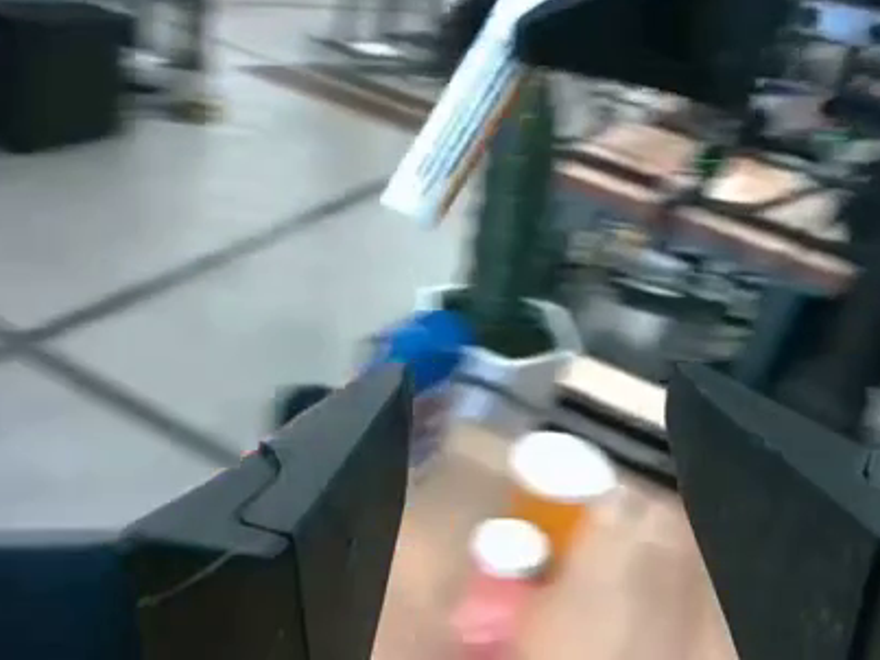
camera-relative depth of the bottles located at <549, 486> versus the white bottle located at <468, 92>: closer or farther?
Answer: Farther
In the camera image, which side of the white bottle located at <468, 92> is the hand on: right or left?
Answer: Right
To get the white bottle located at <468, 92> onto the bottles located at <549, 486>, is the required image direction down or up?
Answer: Down
